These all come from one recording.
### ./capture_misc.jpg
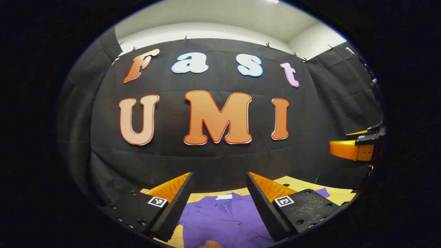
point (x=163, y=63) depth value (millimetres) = 640
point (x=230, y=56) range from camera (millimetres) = 695
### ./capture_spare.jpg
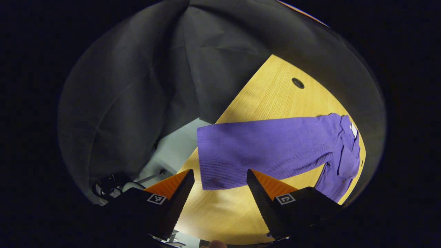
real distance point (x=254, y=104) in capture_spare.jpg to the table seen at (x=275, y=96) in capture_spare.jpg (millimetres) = 79
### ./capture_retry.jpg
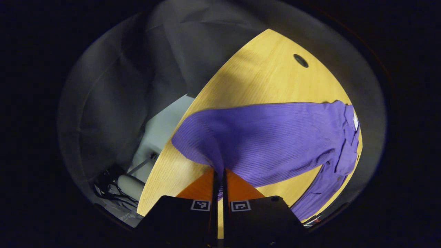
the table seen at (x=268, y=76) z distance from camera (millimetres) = 169
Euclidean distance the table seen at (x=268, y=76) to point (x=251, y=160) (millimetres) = 169
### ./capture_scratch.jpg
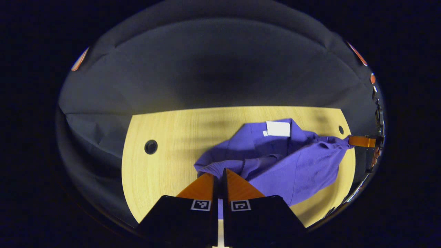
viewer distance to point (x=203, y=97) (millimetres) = 291
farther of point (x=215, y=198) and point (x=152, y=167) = point (x=152, y=167)
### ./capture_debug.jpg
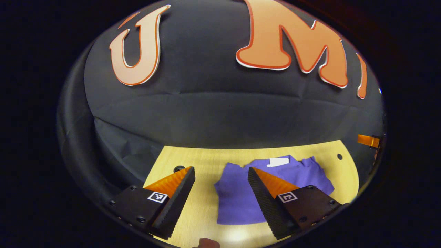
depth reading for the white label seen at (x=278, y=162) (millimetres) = 402
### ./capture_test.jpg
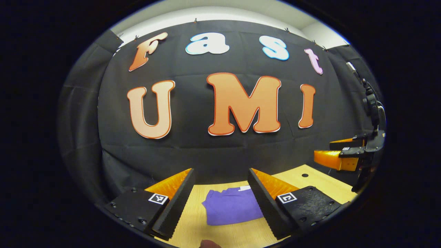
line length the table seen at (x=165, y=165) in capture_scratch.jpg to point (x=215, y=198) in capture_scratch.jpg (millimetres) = 277
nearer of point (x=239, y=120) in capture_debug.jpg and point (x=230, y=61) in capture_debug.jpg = point (x=230, y=61) in capture_debug.jpg
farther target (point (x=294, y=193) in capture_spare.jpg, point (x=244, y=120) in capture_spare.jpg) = point (x=244, y=120) in capture_spare.jpg
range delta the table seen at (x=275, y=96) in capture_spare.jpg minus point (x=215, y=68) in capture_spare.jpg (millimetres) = -309
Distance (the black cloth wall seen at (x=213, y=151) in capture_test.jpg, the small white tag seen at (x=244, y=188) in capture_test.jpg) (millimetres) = 343
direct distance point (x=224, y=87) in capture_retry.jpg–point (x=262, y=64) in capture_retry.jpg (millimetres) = 102
